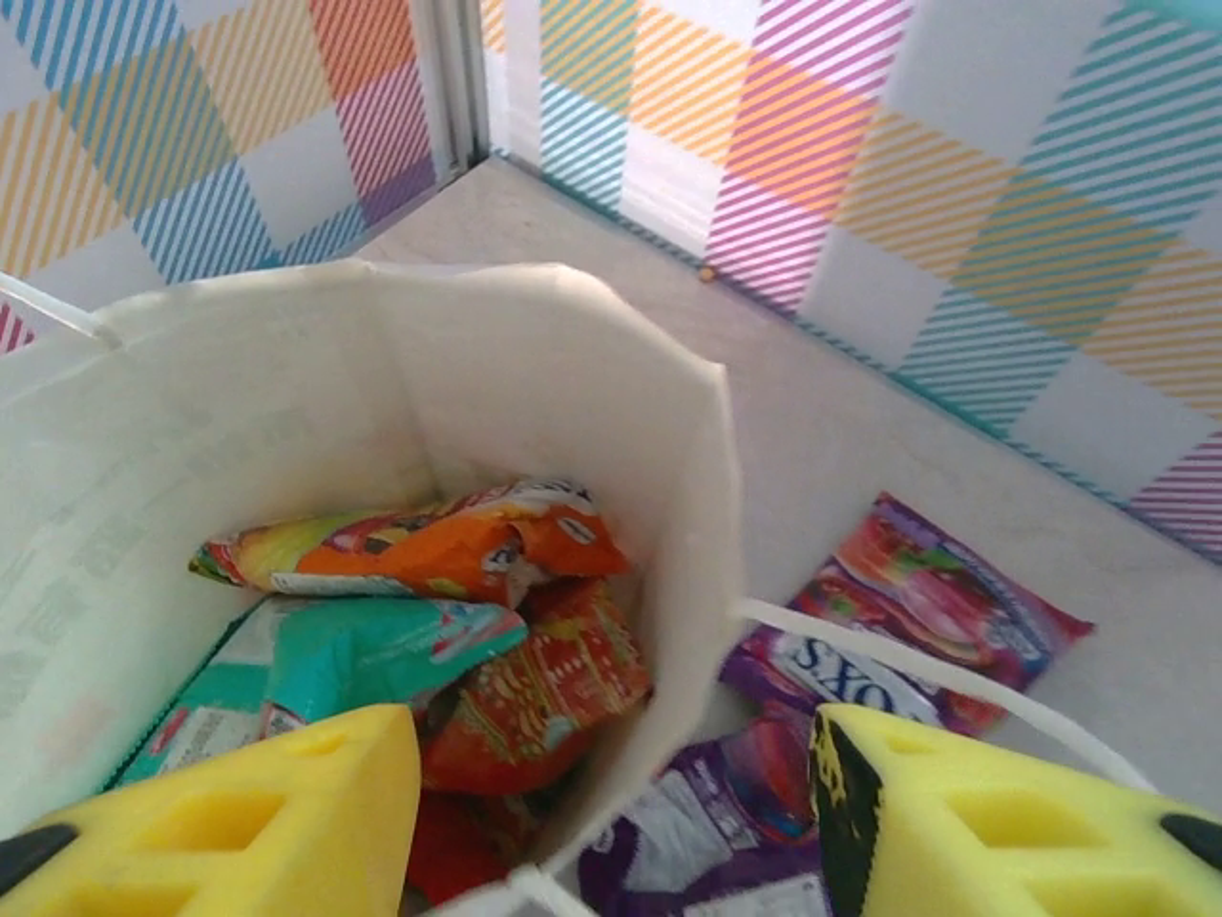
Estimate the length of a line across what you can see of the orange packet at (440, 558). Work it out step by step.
Real size ≈ 13.1 cm
Endpoints: (265, 589), (607, 529)
Size in the image = √((607 − 265)² + (589 − 529)²) = 347 px
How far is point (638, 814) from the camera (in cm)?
35.4
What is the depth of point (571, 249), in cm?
60.0
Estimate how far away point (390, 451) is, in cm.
30.6
